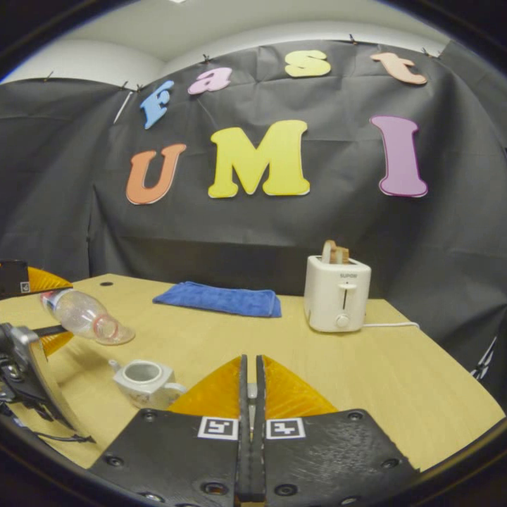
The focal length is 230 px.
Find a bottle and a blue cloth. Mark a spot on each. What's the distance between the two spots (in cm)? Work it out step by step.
Bottle: at (70, 307), depth ≈ 21.1 cm
Blue cloth: at (255, 303), depth ≈ 64.4 cm
Offset in the image plane ≈ 23.2 cm
Depth offset = 64.4 − 21.1 = 43.3 cm
Total distance = √(offset in the image plane² + depth offset²) = √(23.2² + 43.3²) = 49.1 cm
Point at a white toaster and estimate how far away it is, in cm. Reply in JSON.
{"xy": [336, 289], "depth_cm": 44.8}
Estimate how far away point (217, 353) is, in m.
0.393
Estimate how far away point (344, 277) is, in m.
0.438
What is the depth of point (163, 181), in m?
0.884
